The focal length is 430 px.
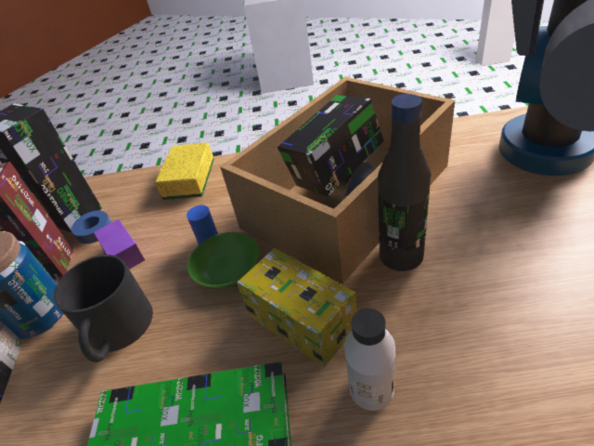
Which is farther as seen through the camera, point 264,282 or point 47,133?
point 47,133

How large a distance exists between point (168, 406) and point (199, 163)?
428 mm

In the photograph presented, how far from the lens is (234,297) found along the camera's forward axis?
1.898 ft

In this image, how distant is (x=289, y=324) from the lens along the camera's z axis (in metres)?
0.48

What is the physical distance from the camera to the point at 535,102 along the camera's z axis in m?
0.63

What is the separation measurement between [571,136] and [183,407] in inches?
25.71

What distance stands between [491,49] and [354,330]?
2.28 metres

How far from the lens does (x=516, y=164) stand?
68.5 cm

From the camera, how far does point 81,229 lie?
2.302 feet

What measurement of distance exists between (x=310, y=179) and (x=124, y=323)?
296 millimetres

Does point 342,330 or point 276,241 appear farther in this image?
point 276,241

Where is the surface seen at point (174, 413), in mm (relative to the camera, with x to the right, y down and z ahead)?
(-126, 197, 443)

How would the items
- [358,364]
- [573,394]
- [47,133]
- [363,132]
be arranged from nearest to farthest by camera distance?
1. [358,364]
2. [573,394]
3. [363,132]
4. [47,133]

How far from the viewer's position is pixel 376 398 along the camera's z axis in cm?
42.5

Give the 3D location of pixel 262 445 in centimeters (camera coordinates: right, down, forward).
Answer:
(-3.3, 21.1, 40.9)

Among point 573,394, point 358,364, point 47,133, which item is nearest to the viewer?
point 358,364

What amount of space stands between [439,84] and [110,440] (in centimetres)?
218.7

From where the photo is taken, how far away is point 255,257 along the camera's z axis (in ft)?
1.97

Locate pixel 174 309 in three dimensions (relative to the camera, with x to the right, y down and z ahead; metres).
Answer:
(-0.164, 0.117, 0.578)

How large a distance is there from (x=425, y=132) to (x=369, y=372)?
1.153 ft

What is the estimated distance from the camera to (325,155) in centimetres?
55.2

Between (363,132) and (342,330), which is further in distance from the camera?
(363,132)

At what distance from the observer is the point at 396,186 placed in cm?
47.9
